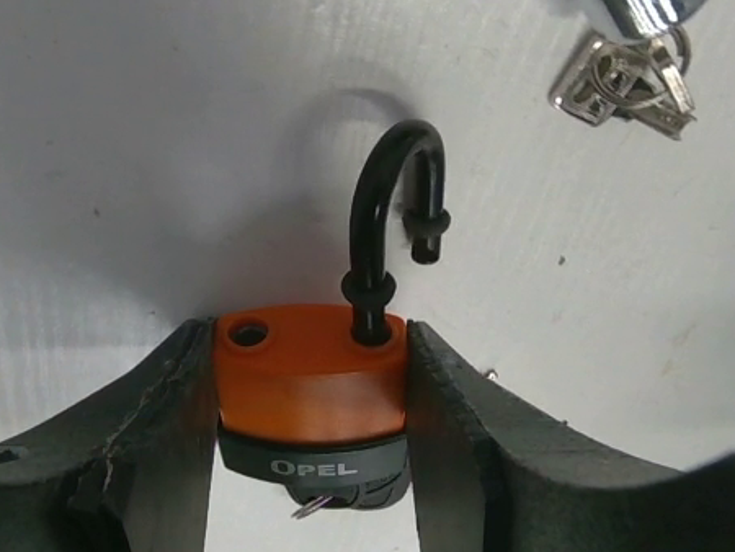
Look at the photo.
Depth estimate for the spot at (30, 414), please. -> Approximately 0.146m.
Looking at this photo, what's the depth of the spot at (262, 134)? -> Estimated at 0.125m.
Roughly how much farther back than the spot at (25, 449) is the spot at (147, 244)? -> I'd say 0.061m.
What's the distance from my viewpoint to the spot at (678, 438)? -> Maybe 0.250m.
